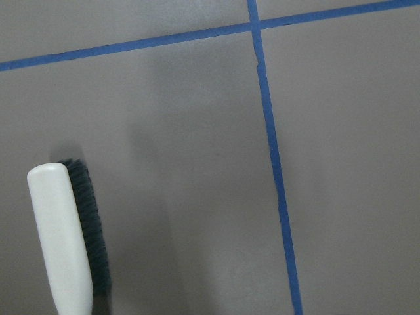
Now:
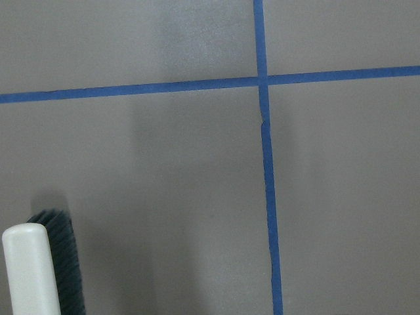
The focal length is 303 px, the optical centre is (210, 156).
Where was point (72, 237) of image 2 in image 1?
[89, 184]
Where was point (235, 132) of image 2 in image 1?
[233, 75]
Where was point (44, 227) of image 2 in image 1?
[64, 166]
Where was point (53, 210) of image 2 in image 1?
[70, 159]
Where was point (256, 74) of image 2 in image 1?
[248, 20]
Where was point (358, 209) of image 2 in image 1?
[355, 136]
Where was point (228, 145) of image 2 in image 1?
[227, 87]
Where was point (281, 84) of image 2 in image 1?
[272, 27]
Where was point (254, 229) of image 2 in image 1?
[258, 163]
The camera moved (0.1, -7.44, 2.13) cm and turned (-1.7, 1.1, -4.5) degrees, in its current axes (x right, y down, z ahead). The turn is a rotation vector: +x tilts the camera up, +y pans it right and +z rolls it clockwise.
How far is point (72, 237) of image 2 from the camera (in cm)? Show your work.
Match in image 1: (89, 184)
Lens distortion: small
Corrected for the turn = (89, 184) rotated by (1.7, -1.1, 4.5) degrees = (81, 165)
Shift in y = 165 - 237 = -72 px
Pixels from centre = 165 - 156 = 9 px
Depth = (focal length · move down - pixels from centre · move ahead) / shift = (303 · (-7.44) - 9 · 2.13) / (-72) = (-2254.32 - 19.17) / (-72) = -2273.49 / (-72) = 31.6 cm
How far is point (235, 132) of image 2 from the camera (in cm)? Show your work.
Match in image 1: (233, 75)
Lens distortion: small
Corrected for the turn = (233, 75) rotated by (1.7, -1.1, 4.5) degrees = (234, 67)
Shift in y = 67 - 132 = -65 px
Pixels from centre = 67 - 156 = -89 px
Depth = (focal length · move down - pixels from centre · move ahead) / shift = (303 · (-7.44) - (-89) · 2.13) / (-65) = (-2254.32 - (-189.57)) / (-65) = -2064.75 / (-65) = 31.8 cm
